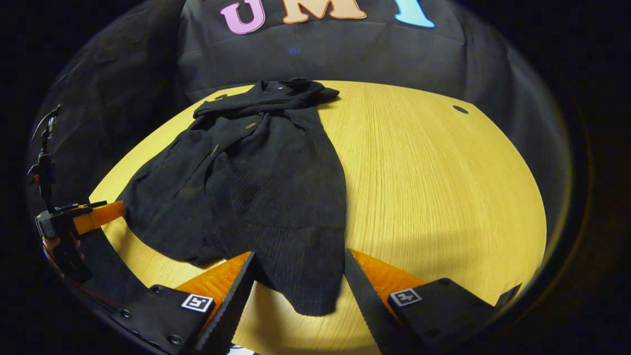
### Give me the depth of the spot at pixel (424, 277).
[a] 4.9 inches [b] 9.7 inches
a

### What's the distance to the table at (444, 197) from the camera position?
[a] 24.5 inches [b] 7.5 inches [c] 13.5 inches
b

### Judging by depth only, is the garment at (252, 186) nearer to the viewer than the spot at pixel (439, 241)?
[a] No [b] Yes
a

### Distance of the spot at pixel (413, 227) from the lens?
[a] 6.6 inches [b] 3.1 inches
a

